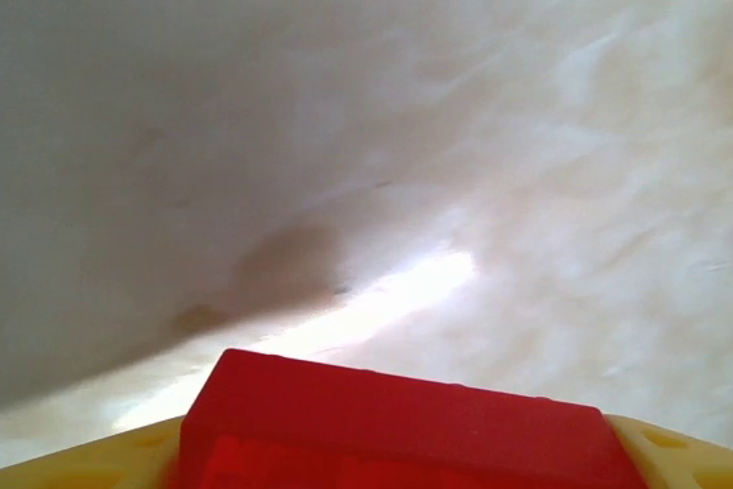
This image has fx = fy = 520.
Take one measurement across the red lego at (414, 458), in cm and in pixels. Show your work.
Real size ≈ 6.5 cm
Opposite edges: (179, 458), (628, 458)
Apparent size = 628 - 179 = 449 px
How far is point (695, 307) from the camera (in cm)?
19.7
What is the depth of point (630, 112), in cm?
14.8
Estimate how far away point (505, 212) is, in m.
0.138
